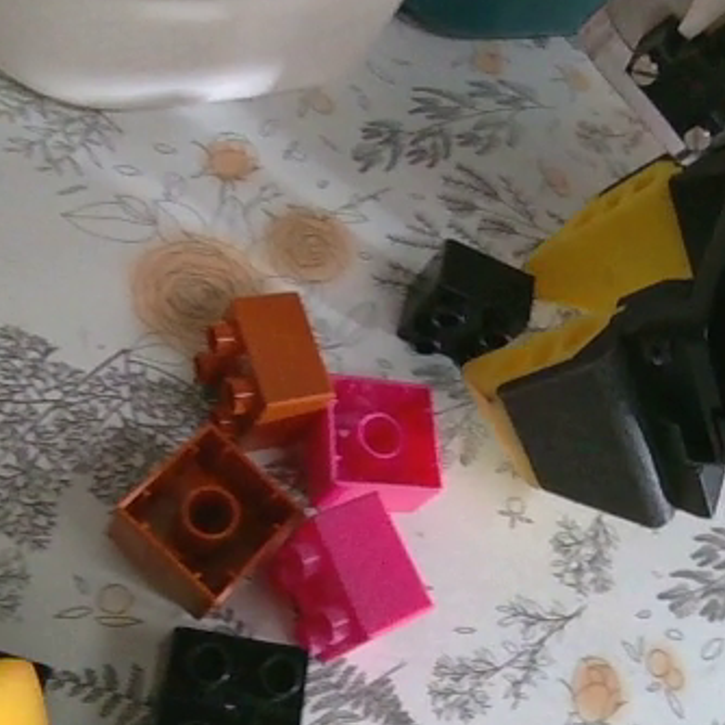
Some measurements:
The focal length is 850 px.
### Would pushing the brownish orange lego located at column 209, row 515 to the right, as seen from the camera, move it toward the pink lego located at column 344, row 569?
yes

### If the pink lego located at column 344, row 569 and the brownish orange lego located at column 209, row 515 were packed in a box in reverse order from how the photo shows them, which side would the brownish orange lego located at column 209, row 515 be on, left or right?
right

